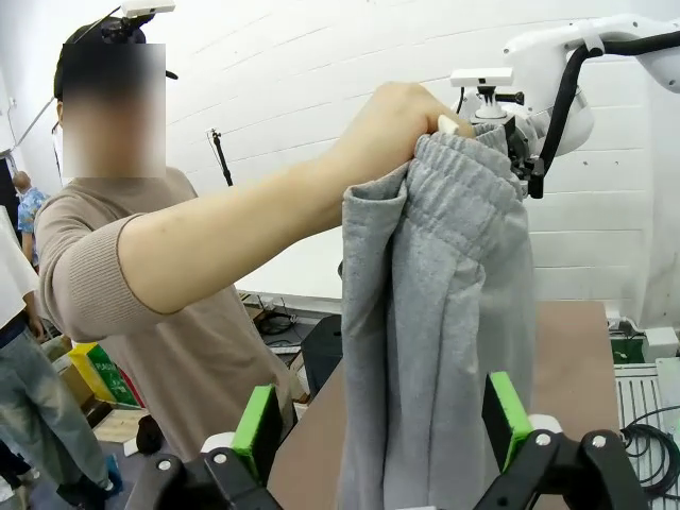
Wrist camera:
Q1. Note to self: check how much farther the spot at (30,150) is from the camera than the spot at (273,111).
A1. 1523 millimeters

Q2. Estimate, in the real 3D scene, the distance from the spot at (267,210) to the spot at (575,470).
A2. 227 millimeters

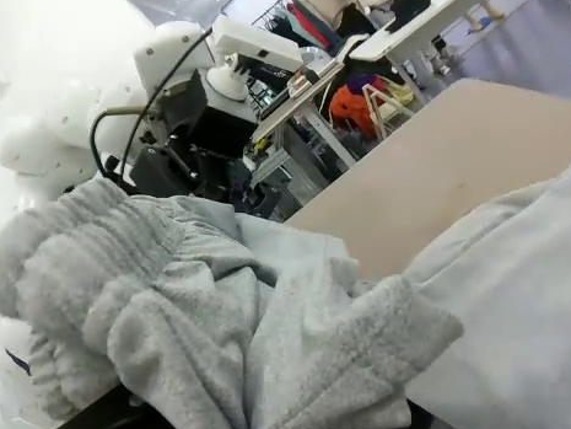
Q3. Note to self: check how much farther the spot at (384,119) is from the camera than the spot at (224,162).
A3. 2582 millimeters

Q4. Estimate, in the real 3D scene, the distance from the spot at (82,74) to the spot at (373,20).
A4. 2626 millimeters

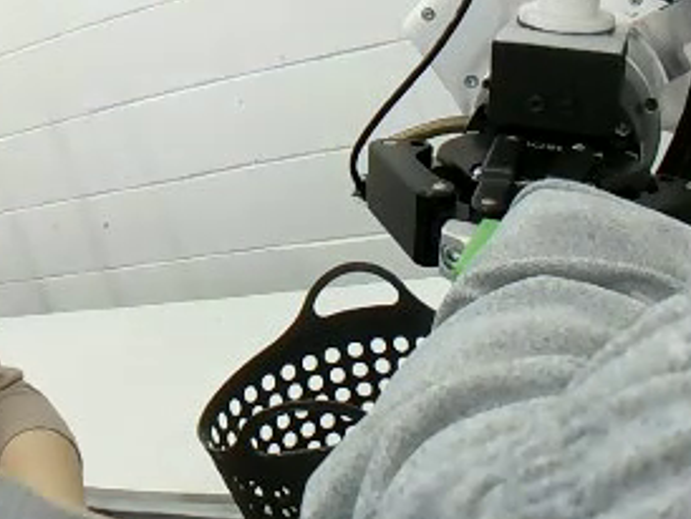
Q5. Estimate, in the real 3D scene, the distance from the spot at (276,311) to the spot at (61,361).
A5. 372 millimeters

